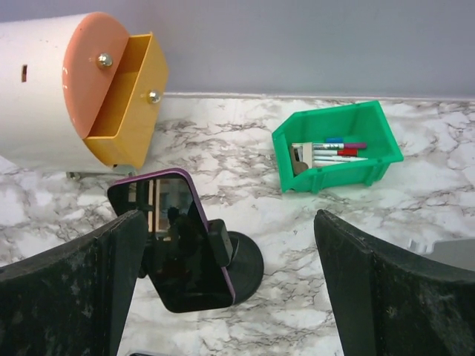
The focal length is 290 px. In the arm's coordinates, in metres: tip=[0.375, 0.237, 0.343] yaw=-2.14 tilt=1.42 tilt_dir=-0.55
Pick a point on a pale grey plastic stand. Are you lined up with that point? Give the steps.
Pale grey plastic stand: at (453, 252)
Spot straight below the gripper: (265, 308)
Gap right in the image ≈ 0.232 m
Gap up in the image ≈ 0.043 m
Image right, in the arm's axes = (cos(yaw), sin(yaw)) = (cos(-2.14), sin(-2.14)) = (-0.539, -0.842)
Image up, in the arm's axes = (-sin(yaw), cos(yaw)) = (0.842, -0.539)
Move = gap right * image right + gap up * image up = 0.232 * (-0.539, -0.842) + 0.043 * (0.842, -0.539) = (-0.089, -0.219) m
Target = tip + move = (0.375, 0.237) + (-0.089, -0.219) = (0.286, 0.018) m
Length of the move = sqrt((-0.089)^2 + (-0.219)^2) = 0.236 m
Lined up (within 0.02 m)? 0.236 >= 0.02, so no
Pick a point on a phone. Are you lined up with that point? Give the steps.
Phone: at (190, 282)
Spot straight below the gripper: (265, 308)
Gap right in the image ≈ -0.056 m
Gap up in the image ≈ -0.003 m
Image right, in the arm's axes = (cos(yaw), sin(yaw)) = (cos(-2.14), sin(-2.14)) = (-0.539, -0.842)
Image up, in the arm's axes = (-sin(yaw), cos(yaw)) = (0.842, -0.539)
Move = gap right * image right + gap up * image up = -0.056 * (-0.539, -0.842) + (-0.003) * (0.842, -0.539) = (0.028, 0.049) m
Target = tip + move = (0.375, 0.237) + (0.028, 0.049) = (0.403, 0.286) m
Length of the move = sqrt(0.028^2 + 0.049^2) = 0.056 m
Lined up (within 0.02 m)? 0.056 >= 0.02, so no
